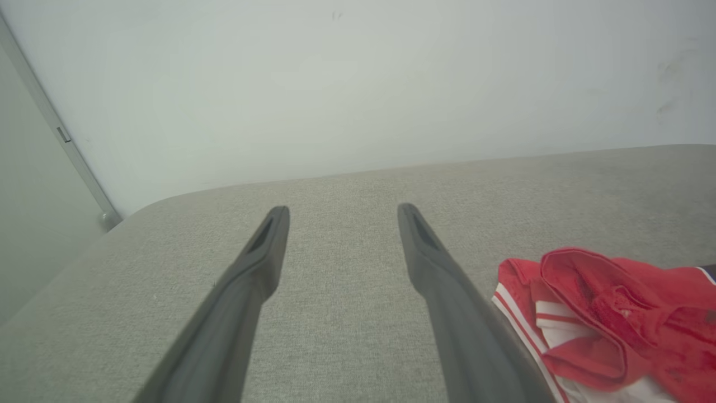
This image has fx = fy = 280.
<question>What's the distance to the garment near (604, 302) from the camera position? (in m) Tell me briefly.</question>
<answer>In this image, the depth of the garment near (604, 302) is roughly 0.164 m.</answer>
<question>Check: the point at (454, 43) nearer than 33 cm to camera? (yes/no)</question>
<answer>no</answer>
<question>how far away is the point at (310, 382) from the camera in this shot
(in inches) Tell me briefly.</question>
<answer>The range from the camera to the point at (310, 382) is 7.2 in.</answer>
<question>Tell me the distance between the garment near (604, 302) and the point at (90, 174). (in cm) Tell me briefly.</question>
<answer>Straight-line distance, the garment near (604, 302) to the point at (90, 174): 100.1 cm.</answer>
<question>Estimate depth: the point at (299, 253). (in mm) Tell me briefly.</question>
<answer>Looking through the camera, the point at (299, 253) is about 291 mm away.</answer>
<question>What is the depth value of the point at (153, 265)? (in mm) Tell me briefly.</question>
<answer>From where the picture was taken, the point at (153, 265) is about 307 mm away.</answer>
